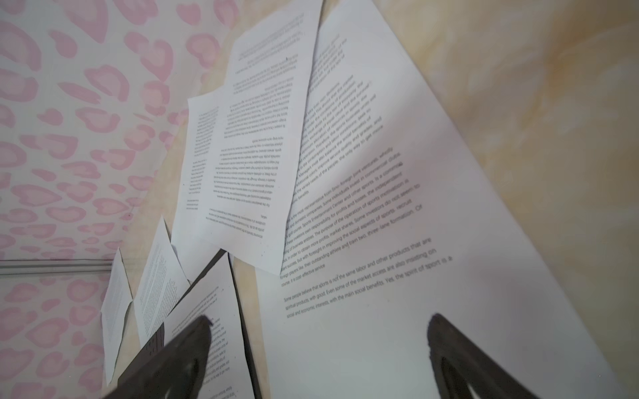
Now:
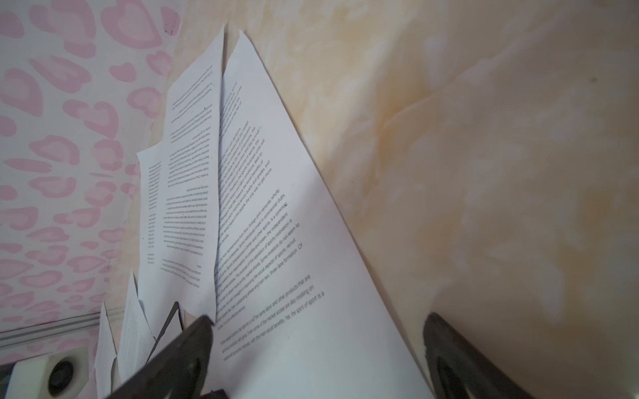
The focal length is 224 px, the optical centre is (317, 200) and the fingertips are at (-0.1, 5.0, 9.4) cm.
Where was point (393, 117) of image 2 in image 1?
[575, 45]
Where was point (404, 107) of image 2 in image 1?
[594, 34]
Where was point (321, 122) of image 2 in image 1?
[461, 57]
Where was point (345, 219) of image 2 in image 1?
[491, 172]
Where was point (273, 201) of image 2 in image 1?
[382, 159]
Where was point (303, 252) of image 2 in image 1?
[422, 214]
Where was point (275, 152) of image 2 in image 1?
[391, 110]
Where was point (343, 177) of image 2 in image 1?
[490, 111]
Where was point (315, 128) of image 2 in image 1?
[450, 65]
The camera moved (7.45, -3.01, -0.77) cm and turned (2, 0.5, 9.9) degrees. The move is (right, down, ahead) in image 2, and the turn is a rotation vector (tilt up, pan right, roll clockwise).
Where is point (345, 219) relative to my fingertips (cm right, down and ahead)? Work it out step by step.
In image 1: (491, 172)
Lens distortion: small
With the camera's turn undone = (491, 172) rotated by (-2, -0.5, -9.9) degrees = (480, 151)
Parallax in x = 480 − 345 = 135 px
Pixels from centre = 480 − 317 = 163 px
Depth = (focal length × move right − pixels from centre × move ahead) ÷ parallax = (224 × 7.45 − 163 × (-0.77)) ÷ 135 = (1668.8 − (-125.51)) ÷ 135 = 1794.31 ÷ 135 = 13.3 cm
Right of the camera = (x − centre x) × depth ÷ focal length = (345 − 317) × 13.3 ÷ 224 = 1.7 cm
Down from the camera = (y − centre y) × depth ÷ focal length = (219 − 200) × 13.3 ÷ 224 = 1.1 cm
From the fingertips = (right, down, depth) − fingertips = (1.7, 1.1, 13.3) − (-0.1, 5.0, 9.4) = (1.8, -3.9, 3.9) cm
Between the fingers? no
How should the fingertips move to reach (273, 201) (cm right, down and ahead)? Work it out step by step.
In image 1: (382, 159)
Lens distortion: small
With the camera's turn undone = (382, 159) rotated by (-2, -0.5, -9.9) degrees = (372, 157)
Parallax in x = 372 − 273 = 99 px
Pixels from centre = 372 − 317 = 55 px
Depth = (focal length × move right − pixels from centre × move ahead) ÷ parallax = (224 × 7.45 − 55 × (-0.77)) ÷ 99 = (1668.8 − (-42.35)) ÷ 99 = 1711.15 ÷ 99 = 17.3 cm
Right of the camera = (x − centre x) × depth ÷ focal length = (273 − 317) × 17.3 ÷ 224 = -3.4 cm
Down from the camera = (y − centre y) × depth ÷ focal length = (201 − 200) × 17.3 ÷ 224 = 0.1 cm
From the fingertips = (right, down, depth) − fingertips = (-3.4, 0.1, 17.3) − (-0.1, 5.0, 9.4) = (-3.3, -4.9, 7.9) cm
Between the fingers? no
